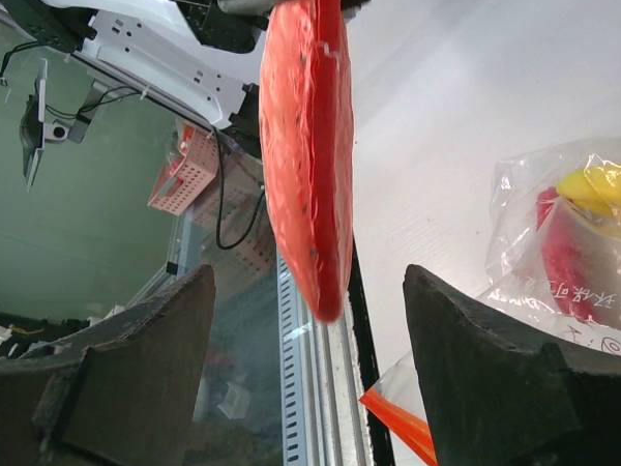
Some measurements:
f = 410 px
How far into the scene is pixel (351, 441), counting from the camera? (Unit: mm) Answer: Roughly 390 millimeters.
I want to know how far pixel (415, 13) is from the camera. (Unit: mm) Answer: Roughly 581 millimeters.
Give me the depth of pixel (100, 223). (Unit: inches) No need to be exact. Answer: Roughly 65 inches.
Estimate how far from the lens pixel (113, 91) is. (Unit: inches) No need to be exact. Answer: Roughly 34 inches.
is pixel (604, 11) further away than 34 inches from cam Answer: No.
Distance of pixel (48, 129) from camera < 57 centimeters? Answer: No.
